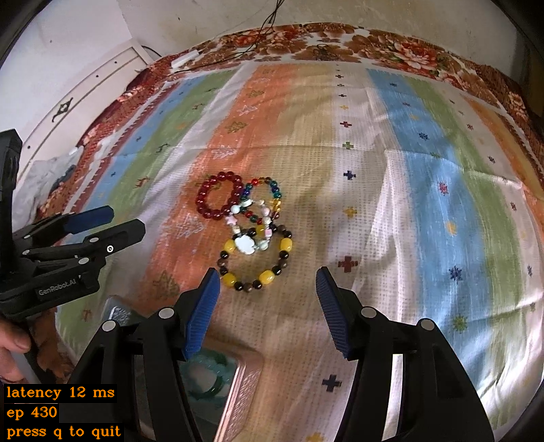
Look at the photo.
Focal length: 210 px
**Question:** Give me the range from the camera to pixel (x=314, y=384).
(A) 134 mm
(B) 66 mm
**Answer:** A

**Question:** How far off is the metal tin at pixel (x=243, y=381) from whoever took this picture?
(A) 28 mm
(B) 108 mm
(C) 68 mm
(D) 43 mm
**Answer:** B

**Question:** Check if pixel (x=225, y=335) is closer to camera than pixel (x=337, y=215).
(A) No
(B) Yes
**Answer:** B

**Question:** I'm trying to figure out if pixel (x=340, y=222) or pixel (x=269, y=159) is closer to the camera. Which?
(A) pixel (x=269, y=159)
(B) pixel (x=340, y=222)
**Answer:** B

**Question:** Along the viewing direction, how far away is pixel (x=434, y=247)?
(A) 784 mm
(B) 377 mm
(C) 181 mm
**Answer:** C

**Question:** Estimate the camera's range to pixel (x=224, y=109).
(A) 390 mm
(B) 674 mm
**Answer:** A

